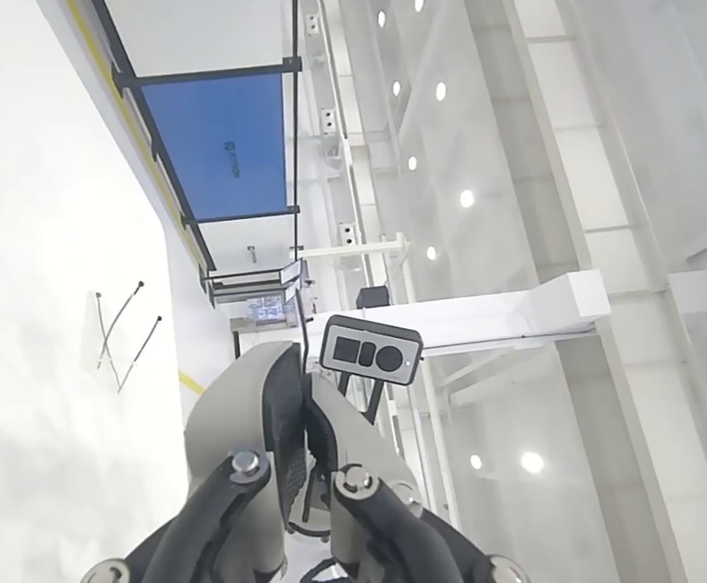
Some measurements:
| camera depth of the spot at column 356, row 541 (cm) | 7.8 |
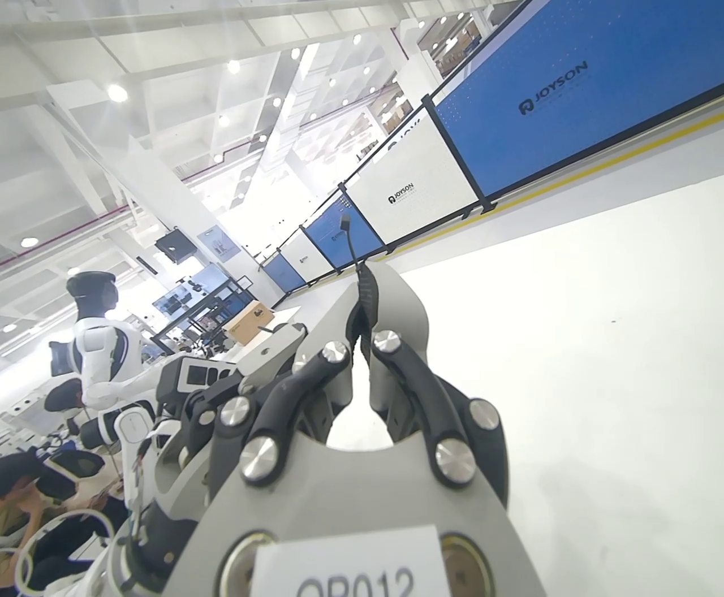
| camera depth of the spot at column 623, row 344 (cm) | 21.7 |
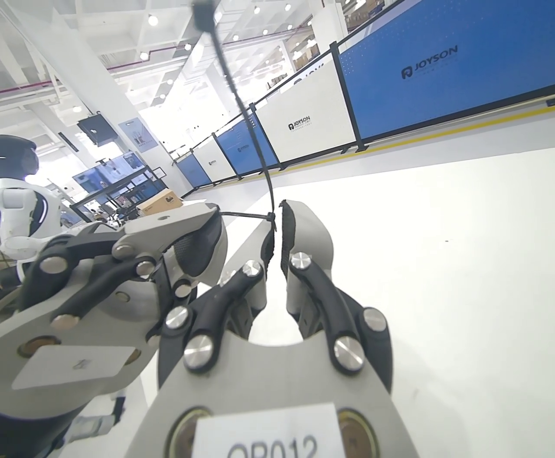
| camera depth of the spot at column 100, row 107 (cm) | 343.4 |
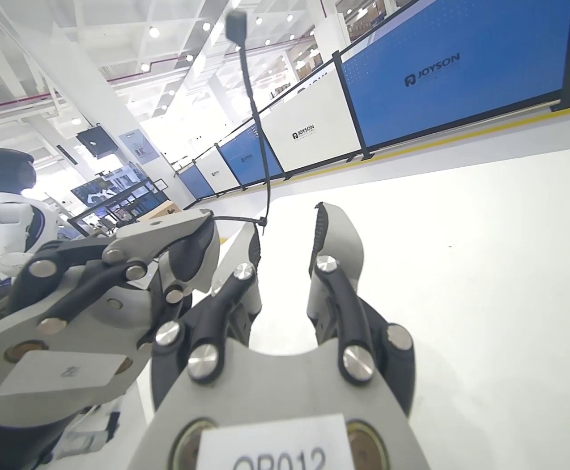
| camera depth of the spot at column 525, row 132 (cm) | 124.5 |
